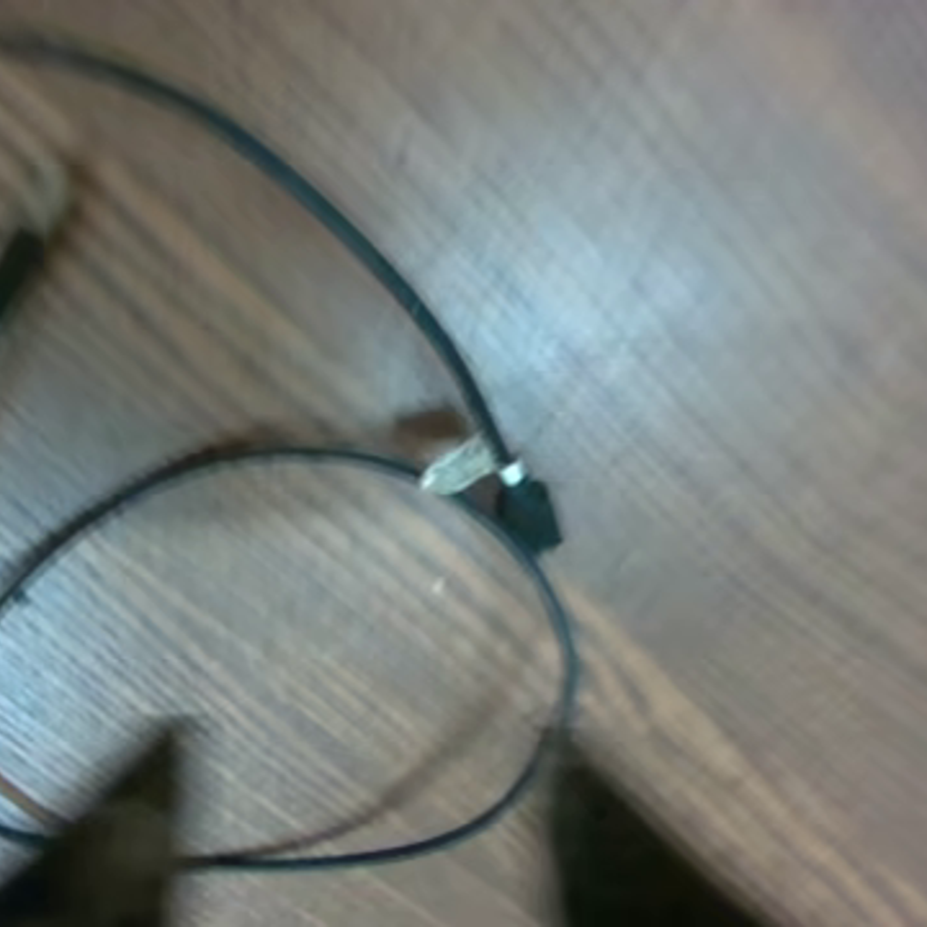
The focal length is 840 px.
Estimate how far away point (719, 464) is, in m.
0.196
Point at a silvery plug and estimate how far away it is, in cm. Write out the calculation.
Pixel: (467, 475)
Endpoints: (423, 489), (490, 450)
Apparent size = sqrt((490 - 423)**2 + (489 - 450)**2) = 78 px
Actual size ~ 1.7 cm
Depth = focal length * actual size / apparent size = 840 * 1.7 / 78 = 18.3 cm
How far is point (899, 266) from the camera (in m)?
0.184
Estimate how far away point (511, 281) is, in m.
0.177
